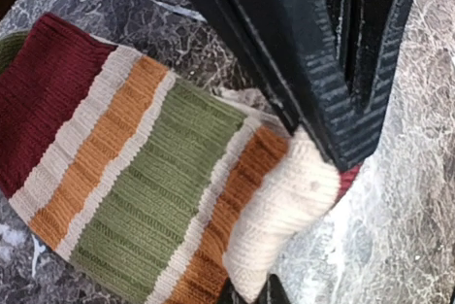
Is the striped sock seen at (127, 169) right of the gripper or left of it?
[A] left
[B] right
A
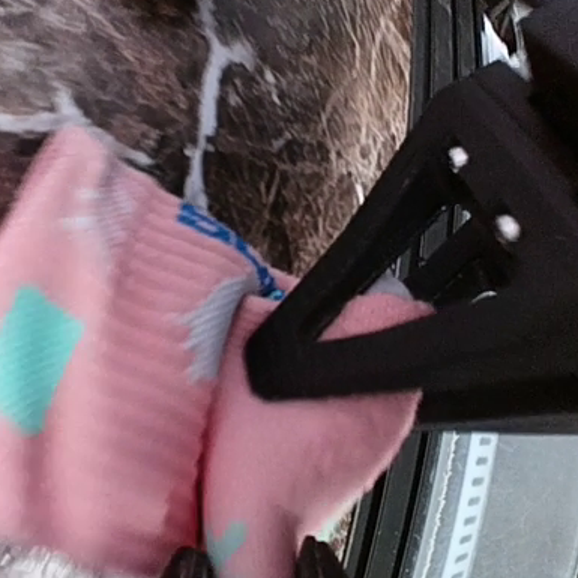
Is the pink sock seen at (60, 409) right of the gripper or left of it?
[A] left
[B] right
A
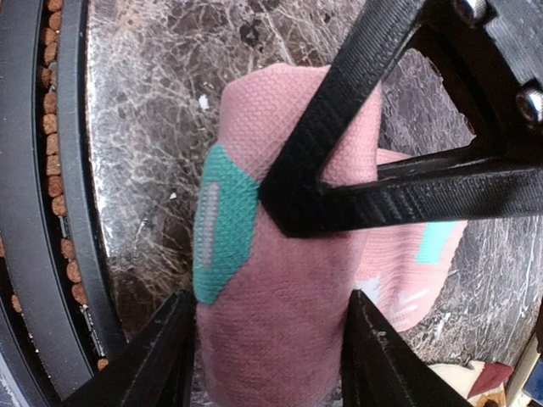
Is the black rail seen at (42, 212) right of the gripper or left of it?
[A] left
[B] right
A
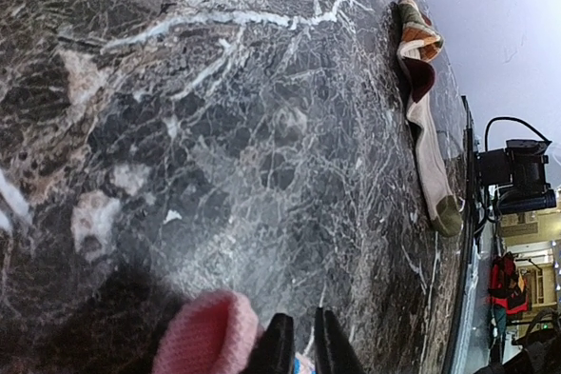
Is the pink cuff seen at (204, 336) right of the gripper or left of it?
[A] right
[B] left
B
